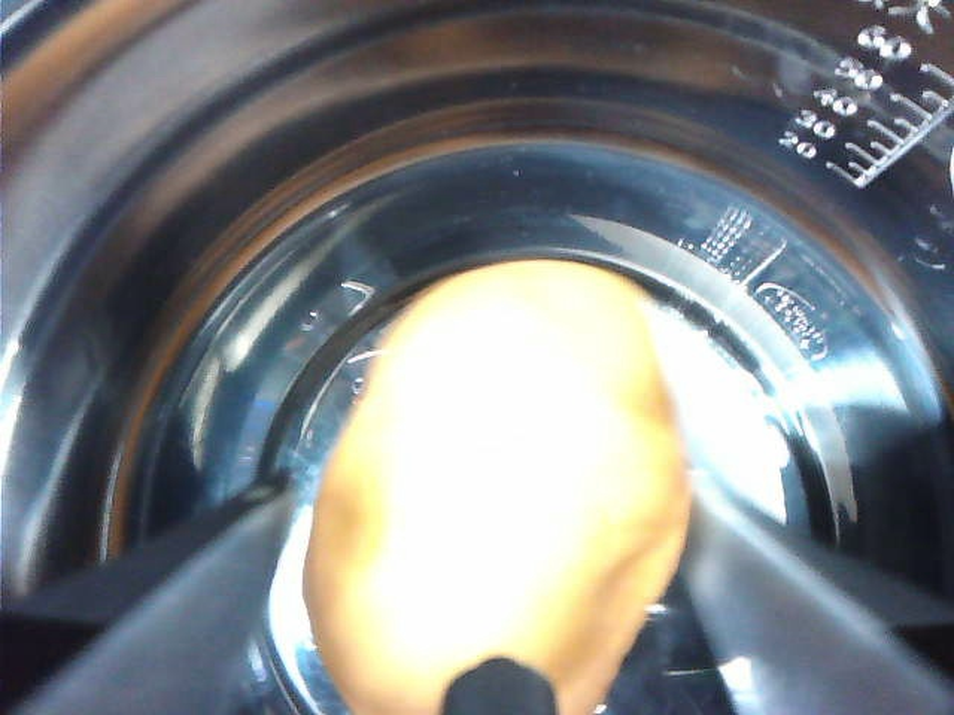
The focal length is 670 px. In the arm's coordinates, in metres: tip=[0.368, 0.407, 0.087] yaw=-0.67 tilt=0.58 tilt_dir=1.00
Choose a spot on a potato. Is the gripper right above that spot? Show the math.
Potato: at (500, 477)
Spot straight below the gripper: (488, 485)
Gap right in the picture: about 0.004 m
Gap up in the picture: about 0.000 m
Picture right, in the arm's axes = (cos(yaw), sin(yaw)) = (cos(-0.67), sin(-0.67)) = (0.784, -0.621)
Picture up, in the arm's axes = (-sin(yaw), cos(yaw)) = (0.621, 0.784)
Move = gap right * picture right + gap up * picture up = 0.004 * (0.784, -0.621) + 0.000 * (0.621, 0.784) = (0.003, -0.002) m
Target = tip + move = (0.368, 0.407) + (0.003, -0.002) = (0.371, 0.405) m
Length of the move = sqrt(0.003^2 + (-0.002)^2) = 0.004 m
Lined up (within 0.02 m)? 0.004 < 0.02, so yes
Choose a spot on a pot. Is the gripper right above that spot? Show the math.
Pot: at (136, 224)
Spot straight below the gripper: (488, 485)
Gap right in the picture: about -0.066 m
Gap up in the picture: about 0.047 m
Picture right, in the arm's axes = (cos(yaw), sin(yaw)) = (cos(-0.67), sin(-0.67)) = (0.784, -0.621)
Picture up, in the arm's axes = (-sin(yaw), cos(yaw)) = (0.621, 0.784)
Move = gap right * picture right + gap up * picture up = -0.066 * (0.784, -0.621) + 0.047 * (0.621, 0.784) = (-0.023, 0.078) m
Target = tip + move = (0.368, 0.407) + (-0.023, 0.078) = (0.345, 0.485) m
Length of the move = sqrt((-0.023)^2 + 0.078^2) = 0.081 m
Lined up (within 0.02 m)? 0.081 >= 0.02, so no
